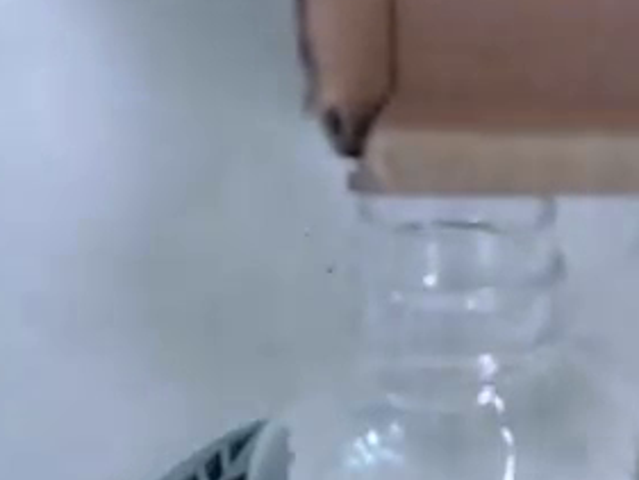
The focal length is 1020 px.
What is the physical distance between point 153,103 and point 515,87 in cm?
4.6

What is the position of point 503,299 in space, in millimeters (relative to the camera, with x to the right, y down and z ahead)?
(23, 7, 125)

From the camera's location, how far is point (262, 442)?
116mm

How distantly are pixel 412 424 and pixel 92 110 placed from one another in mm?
57

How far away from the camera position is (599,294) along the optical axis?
131 mm

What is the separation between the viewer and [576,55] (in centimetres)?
12.4

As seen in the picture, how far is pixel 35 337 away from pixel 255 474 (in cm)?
4.4

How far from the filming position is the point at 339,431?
12.8 centimetres

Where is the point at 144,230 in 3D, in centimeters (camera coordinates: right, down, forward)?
(-2.3, -0.1, 13.6)

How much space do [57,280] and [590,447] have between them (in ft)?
0.24

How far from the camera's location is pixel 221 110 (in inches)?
5.24

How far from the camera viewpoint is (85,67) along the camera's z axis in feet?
0.44

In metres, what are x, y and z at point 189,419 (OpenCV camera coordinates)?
(-0.017, 0.024, 0.139)

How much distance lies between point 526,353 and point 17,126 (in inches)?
2.79

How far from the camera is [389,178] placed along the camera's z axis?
8.4 centimetres

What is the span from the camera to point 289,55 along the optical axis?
0.13m

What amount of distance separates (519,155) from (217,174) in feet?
0.19

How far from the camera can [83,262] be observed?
138 millimetres
